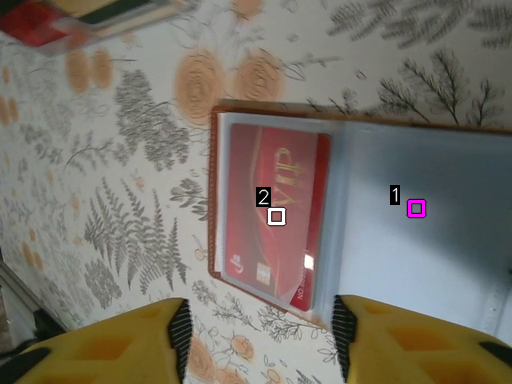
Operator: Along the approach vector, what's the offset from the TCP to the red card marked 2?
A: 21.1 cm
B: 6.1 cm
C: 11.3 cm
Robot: B
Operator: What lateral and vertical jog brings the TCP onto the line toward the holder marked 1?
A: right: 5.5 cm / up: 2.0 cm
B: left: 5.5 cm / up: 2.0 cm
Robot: A
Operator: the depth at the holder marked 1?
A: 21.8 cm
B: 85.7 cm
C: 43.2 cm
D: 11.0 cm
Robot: D
